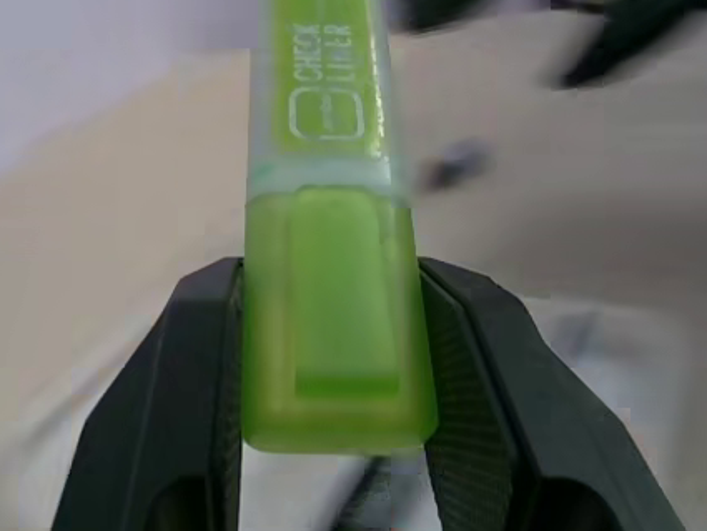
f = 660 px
**How do the spot at (286, 42) and the spot at (596, 400) compare, which is closer to the camera?
1) the spot at (286, 42) 2) the spot at (596, 400)**
2) the spot at (596, 400)

**How do the spot at (554, 372) and the spot at (305, 233) compare, which is closer to the camera?
1) the spot at (305, 233) 2) the spot at (554, 372)**
2) the spot at (554, 372)

**How do the spot at (268, 57) and the spot at (355, 278) compare, which is closer to the camera?
1) the spot at (268, 57) 2) the spot at (355, 278)**
2) the spot at (355, 278)

**Estimate the camera's range to the spot at (311, 342).
1) 137 mm 2) 82 mm 3) 226 mm 4) 50 mm**
2) 82 mm

